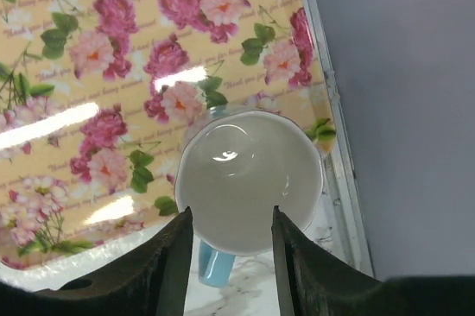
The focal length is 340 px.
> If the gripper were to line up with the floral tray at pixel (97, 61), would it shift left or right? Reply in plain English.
Relative to the end effector, the floral tray at pixel (97, 61) falls on the left.
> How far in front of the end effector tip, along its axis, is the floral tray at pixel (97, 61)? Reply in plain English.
Only counting the approach direction, the floral tray at pixel (97, 61) is forward of the fingertip plane by 6.0 inches.
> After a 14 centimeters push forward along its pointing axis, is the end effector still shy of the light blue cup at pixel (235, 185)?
No
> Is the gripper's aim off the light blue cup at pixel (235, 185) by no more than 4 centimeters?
No
